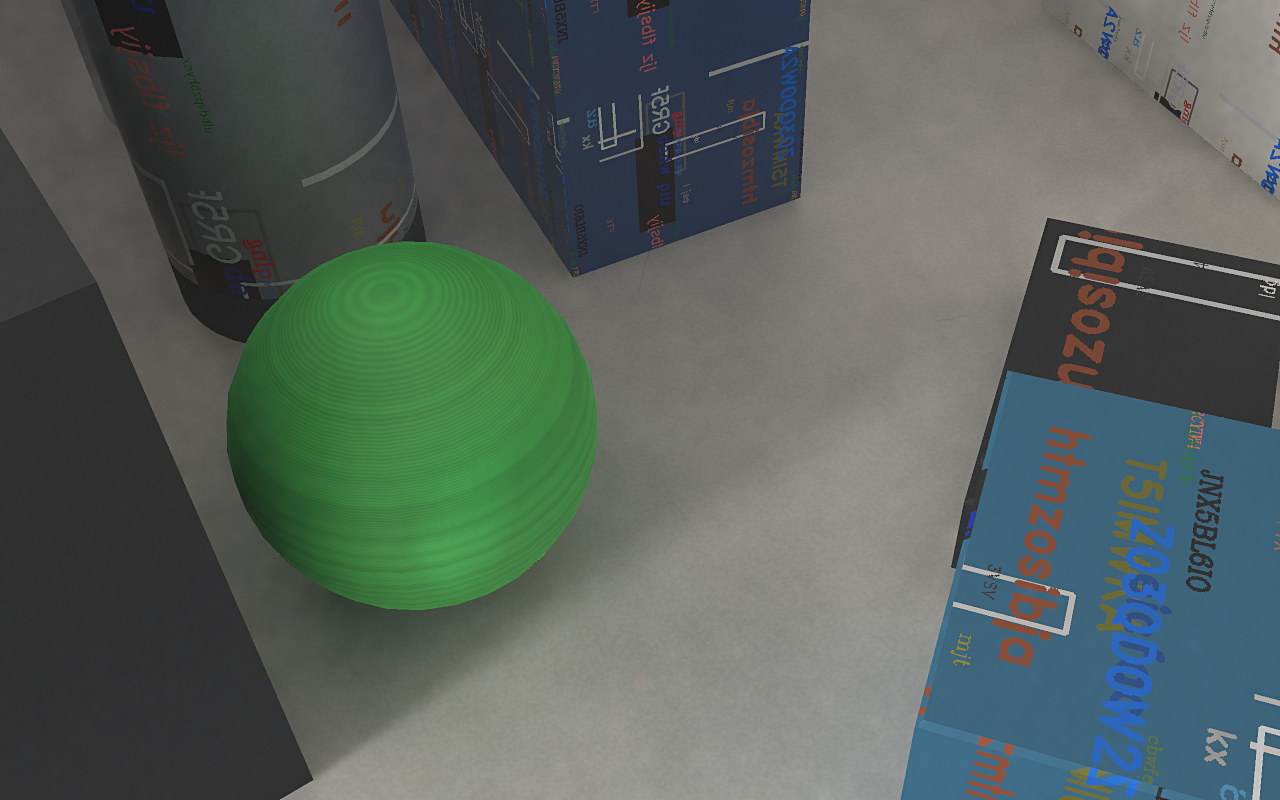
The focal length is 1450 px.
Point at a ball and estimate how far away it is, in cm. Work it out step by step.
Pixel: (411, 425)
Opposite edges: (281, 296), (541, 556)
Size in pixels = √((541 − 281)² + (556 − 296)²) = 368 px
Actual size ≈ 6.4 cm
Depth = focal length × actual size ÷ size in pixels = 1450 × 6.4 ÷ 368 = 25.2 cm
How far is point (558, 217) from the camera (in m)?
0.33
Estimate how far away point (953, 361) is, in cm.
31.7
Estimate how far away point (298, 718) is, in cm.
26.4
